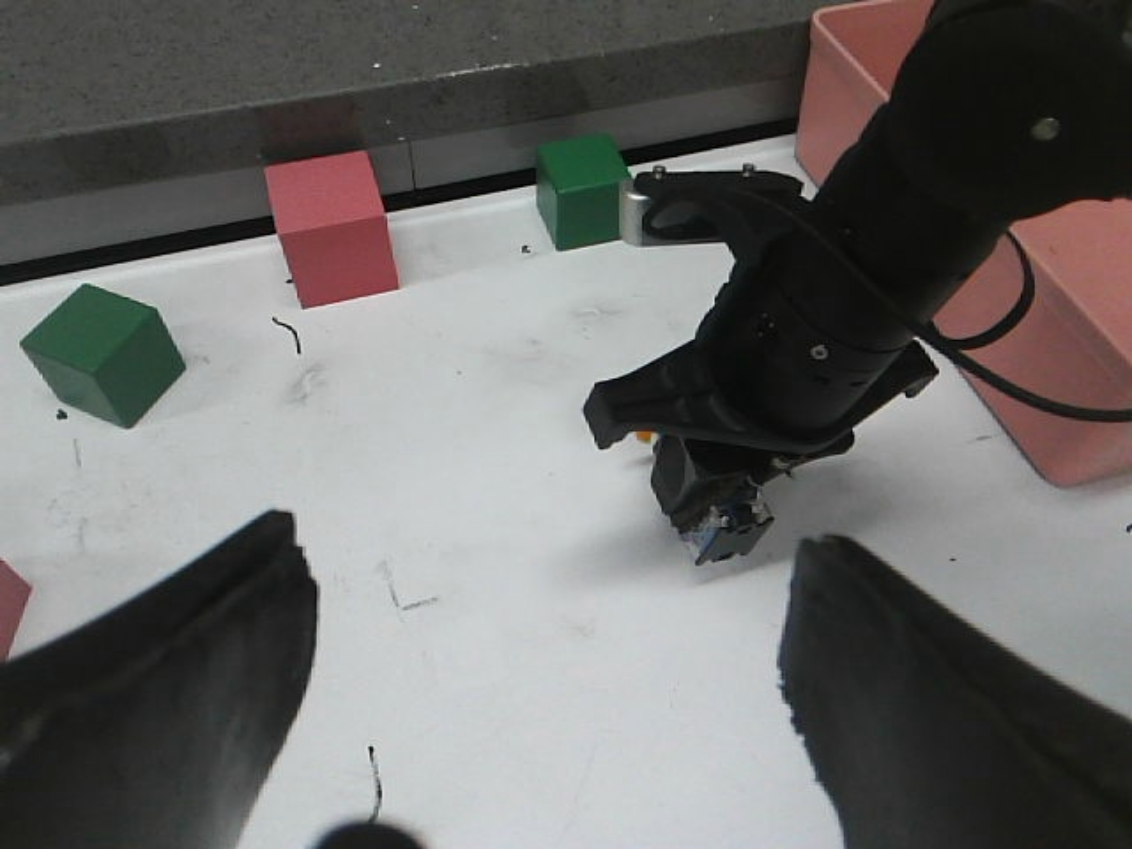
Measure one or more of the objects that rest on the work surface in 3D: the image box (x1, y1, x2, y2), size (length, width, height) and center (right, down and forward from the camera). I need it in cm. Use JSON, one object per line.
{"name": "green cube", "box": [21, 285, 186, 428], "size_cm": [5.1, 4.9, 4.8], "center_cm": [-23.7, -3.1, 45.2]}
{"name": "pink box", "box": [265, 152, 398, 308], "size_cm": [5.8, 5.7, 6.1], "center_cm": [-13.5, -11.0, 50.4]}

